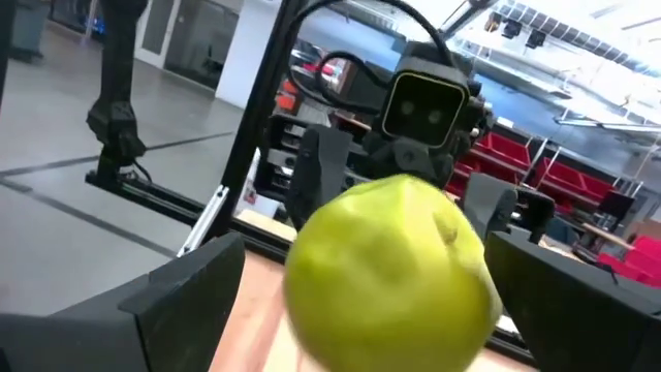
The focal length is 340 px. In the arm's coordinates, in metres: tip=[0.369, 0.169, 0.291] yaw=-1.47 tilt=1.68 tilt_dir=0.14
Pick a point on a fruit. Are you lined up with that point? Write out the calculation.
Fruit: at (387, 274)
Where the gripper would land if lowered vertically: (363, 245)
Offset right in the picture ≈ 0.006 m
Offset up in the picture ≈ -0.016 m
Picture right, in the arm's axes = (cos(yaw), sin(yaw)) = (cos(-1.47), sin(-1.47)) = (0.101, -0.995)
Picture up, in the arm's axes = (-sin(yaw), cos(yaw)) = (0.995, 0.101)
Move = offset right · picture right + offset up · picture up = 0.006 · (0.101, -0.995) + (-0.016) · (0.995, 0.101) = (-0.015, -0.008) m
Goal = tip + move = (0.369, 0.169) + (-0.015, -0.008) = (0.354, 0.161) m
Distance to move = √((-0.015)² + (-0.008)²) = 0.017 m
Lined up (within 0.02 m)? 0.017 < 0.02, so yes
